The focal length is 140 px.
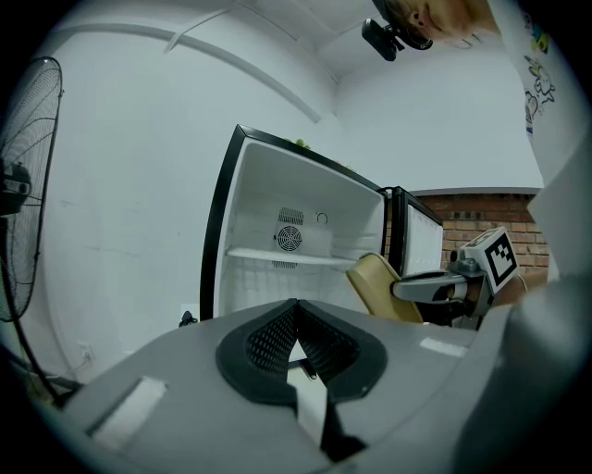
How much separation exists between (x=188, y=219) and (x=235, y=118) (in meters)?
0.588

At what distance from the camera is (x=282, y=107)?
76.6 cm

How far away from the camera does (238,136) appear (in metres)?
0.195

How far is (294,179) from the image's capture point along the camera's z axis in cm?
32.1

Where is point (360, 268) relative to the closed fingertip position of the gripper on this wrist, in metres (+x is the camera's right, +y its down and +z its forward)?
(0.090, -0.001, 0.096)

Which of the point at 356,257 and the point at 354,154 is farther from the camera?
the point at 354,154

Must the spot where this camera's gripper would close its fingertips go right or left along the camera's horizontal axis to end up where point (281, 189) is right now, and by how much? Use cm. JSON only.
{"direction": "left", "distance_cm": 5.4}

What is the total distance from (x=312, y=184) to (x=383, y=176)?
679 millimetres

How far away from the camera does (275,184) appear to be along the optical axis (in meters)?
0.356

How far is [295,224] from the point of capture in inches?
18.13

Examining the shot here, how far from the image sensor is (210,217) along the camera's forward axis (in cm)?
18.3

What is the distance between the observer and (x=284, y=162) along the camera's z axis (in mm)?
259

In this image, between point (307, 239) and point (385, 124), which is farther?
point (385, 124)

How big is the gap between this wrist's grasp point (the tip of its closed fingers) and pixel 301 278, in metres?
0.376

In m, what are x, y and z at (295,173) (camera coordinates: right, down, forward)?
(-0.005, -0.136, 0.296)

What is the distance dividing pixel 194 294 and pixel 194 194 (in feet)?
1.409

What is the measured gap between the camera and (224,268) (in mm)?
222

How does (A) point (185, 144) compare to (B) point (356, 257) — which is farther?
(A) point (185, 144)

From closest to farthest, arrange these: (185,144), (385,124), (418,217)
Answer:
(418,217) < (185,144) < (385,124)

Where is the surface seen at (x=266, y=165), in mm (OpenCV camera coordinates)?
(-64, -145, 269)

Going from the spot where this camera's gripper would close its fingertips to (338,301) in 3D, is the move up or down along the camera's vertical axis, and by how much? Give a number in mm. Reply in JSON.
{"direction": "down", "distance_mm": 174}

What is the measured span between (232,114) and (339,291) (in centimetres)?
99.3

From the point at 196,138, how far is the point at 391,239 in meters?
0.874

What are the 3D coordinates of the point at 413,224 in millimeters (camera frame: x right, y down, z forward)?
(340, -30, 339)

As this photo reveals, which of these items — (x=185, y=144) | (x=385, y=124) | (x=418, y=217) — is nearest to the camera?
(x=418, y=217)

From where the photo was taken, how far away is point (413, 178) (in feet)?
1.994

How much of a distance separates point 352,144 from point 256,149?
1.018 m
